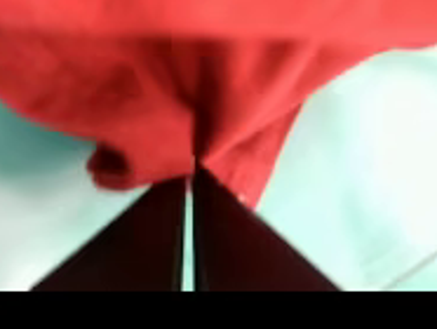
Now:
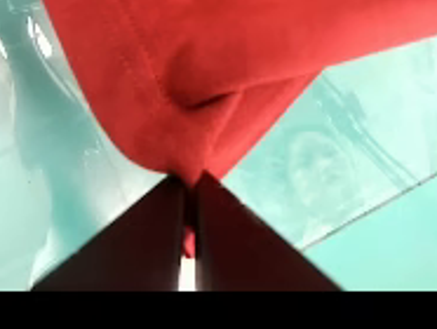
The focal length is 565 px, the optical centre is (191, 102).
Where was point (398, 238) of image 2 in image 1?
out of view
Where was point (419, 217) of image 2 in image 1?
out of view
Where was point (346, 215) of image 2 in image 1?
out of view
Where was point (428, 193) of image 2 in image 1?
out of view
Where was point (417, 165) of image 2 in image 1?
out of view
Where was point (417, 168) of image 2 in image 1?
out of view
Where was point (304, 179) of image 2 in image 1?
out of view
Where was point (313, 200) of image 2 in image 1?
out of view
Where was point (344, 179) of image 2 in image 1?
out of view
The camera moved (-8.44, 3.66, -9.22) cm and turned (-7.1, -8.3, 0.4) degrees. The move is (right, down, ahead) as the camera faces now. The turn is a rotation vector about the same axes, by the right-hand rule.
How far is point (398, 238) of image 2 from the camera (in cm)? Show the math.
In image 1: out of view, so can't triangulate
Depth by eye ≈ 33.6 cm
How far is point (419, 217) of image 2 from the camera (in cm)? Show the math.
In image 1: out of view, so can't triangulate
Depth by eye ≈ 33.4 cm
